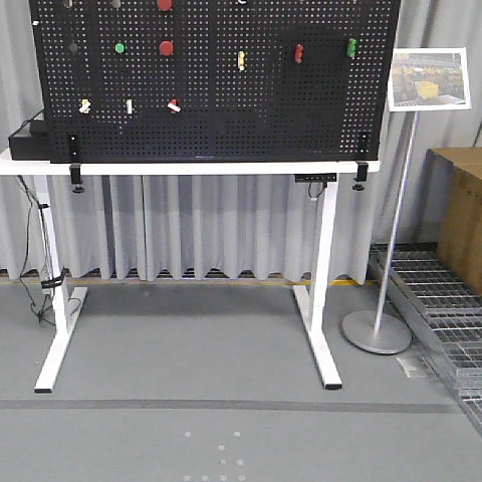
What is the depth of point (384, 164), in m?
2.282
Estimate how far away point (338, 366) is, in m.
1.912
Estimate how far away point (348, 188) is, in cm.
228.0
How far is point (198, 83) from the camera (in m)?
1.425
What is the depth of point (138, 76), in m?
1.381
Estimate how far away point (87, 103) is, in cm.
140.5
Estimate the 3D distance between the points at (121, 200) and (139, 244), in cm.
23.4
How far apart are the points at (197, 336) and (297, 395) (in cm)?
49.6
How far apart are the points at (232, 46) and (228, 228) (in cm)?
107.4
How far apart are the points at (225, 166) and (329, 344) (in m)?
0.966
